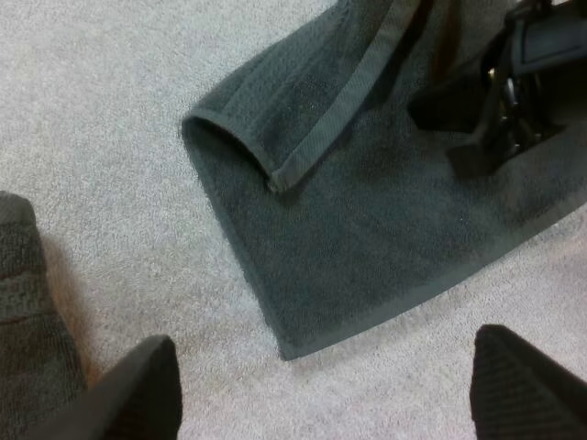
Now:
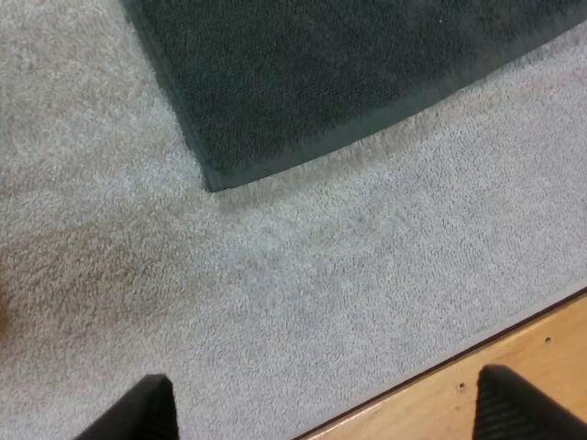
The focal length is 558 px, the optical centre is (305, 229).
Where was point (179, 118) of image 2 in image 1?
[260, 304]
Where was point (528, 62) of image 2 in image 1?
[540, 239]
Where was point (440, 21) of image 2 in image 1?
[461, 219]
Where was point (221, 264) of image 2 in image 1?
[294, 419]
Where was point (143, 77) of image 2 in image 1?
[234, 276]
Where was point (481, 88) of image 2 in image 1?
[502, 263]
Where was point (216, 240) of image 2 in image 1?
[290, 399]
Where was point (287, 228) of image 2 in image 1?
[347, 387]
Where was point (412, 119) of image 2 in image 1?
[445, 292]
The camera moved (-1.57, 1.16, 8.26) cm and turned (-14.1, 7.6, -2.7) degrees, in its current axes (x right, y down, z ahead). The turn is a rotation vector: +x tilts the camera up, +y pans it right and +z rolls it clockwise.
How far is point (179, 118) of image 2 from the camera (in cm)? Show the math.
Match in image 1: (260, 304)
Lens distortion: small
Corrected for the turn = (260, 304) rotated by (14.1, -7.6, 2.7) degrees = (184, 162)
Shift in y = 162 − 118 = 44 px
Pixels from centre = 162 − 229 = -67 px
Depth = (focal length × move down − pixels from centre × move ahead) ÷ shift = (558 × 1.16 − (-67) × 8.26) ÷ 44 = (647.28 − (-553.42)) ÷ 44 = 1200.7 ÷ 44 = 27.3 cm
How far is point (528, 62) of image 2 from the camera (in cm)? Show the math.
Match in image 1: (540, 239)
Lens distortion: small
Corrected for the turn = (540, 239) rotated by (14.1, -7.6, 2.7) degrees = (464, 111)
Shift in x = 464 − 528 = -64 px
Pixels from centre = 464 − 305 = 159 px
Depth = (focal length × move right − pixels from centre × move ahead) ÷ shift = (558 × (-1.57) − 159 × 8.26) ÷ (-64) = (-876.06 − 1313.34) ÷ (-64) = -2189.4 ÷ (-64) = 34.2 cm
